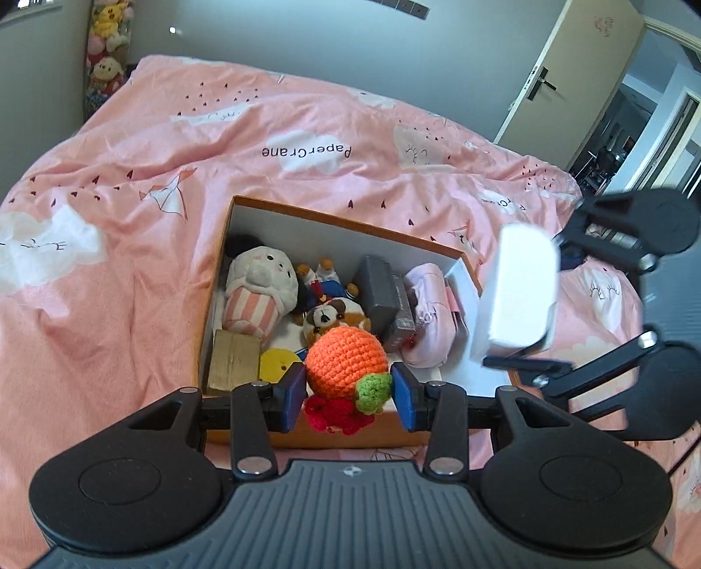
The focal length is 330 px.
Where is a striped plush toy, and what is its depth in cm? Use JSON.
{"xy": [259, 293], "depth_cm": 31.5}
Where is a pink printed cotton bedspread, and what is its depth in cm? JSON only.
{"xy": [154, 144], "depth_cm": 46.1}
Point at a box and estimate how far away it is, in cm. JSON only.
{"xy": [306, 216], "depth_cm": 34.5}
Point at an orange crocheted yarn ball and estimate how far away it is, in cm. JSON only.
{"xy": [345, 365], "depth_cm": 14.0}
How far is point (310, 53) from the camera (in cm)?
141.4
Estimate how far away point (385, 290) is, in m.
0.370
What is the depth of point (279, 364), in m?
0.322
